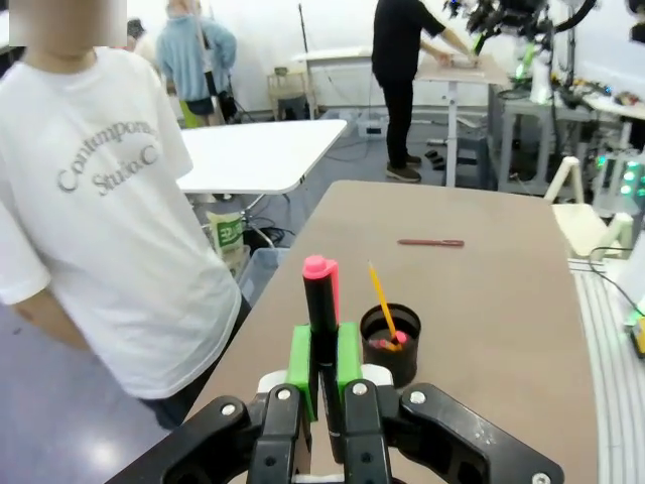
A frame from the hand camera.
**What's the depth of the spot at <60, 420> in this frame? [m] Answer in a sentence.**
The spot at <60, 420> sits about 1.46 metres away.

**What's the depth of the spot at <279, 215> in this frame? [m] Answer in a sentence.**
The spot at <279, 215> sits about 2.70 metres away.

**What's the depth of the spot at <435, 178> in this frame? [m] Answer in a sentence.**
The spot at <435, 178> sits about 2.90 metres away.

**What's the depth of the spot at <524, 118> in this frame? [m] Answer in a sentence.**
The spot at <524, 118> sits about 2.52 metres away.

